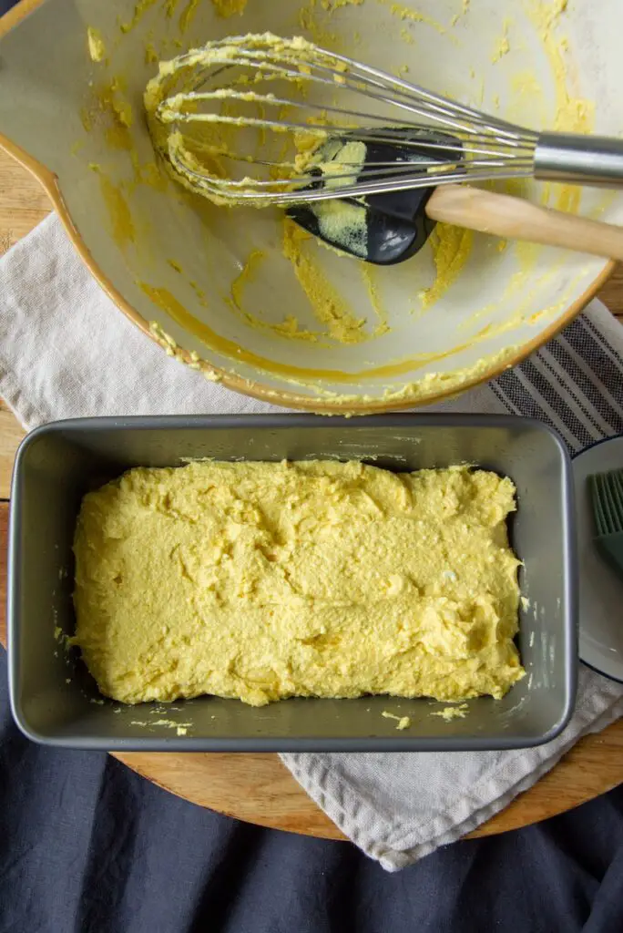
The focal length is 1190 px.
Could you estimate how far the turmeric-yellow dough is from the camera?
around 55.7cm
Estimate, in the real 3D scene, the distance from the turmeric-yellow dough near <298, 584> to the metal loaf pan near <288, 722>.
around 6.3cm
Quick sanity check: the black silicone spatula near <390, 208> more than 30cm out from the camera? Reply YES or NO.
YES
What is the depth value of the metal loaf pan?
around 54.5cm
Range to the spot at pixel <135, 661>?
around 55.6cm
Estimate depth: the spot at pixel <499, 695>.
around 55.5cm
Along the viewing direction, how far away is the spot at pixel <303, 557>?
around 55.9cm
From the camera, how far is the spot at pixel <403, 243>?
around 52.3cm
